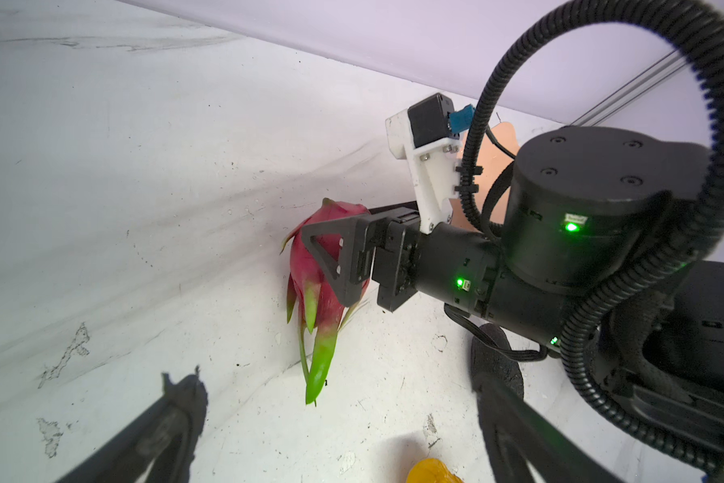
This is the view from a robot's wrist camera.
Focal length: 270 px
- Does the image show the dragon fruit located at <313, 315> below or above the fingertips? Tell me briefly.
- In the image, the dragon fruit located at <313, 315> is above the fingertips.
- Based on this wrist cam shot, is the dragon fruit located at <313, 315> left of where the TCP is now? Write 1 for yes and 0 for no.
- 1
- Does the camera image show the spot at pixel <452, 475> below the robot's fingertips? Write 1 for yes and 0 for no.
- 1.
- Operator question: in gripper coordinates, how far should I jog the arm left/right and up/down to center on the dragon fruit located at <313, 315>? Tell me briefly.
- Move 2.8 cm to the left and 7.7 cm down.
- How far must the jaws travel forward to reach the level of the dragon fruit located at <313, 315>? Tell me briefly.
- I'd say 12.1 cm.
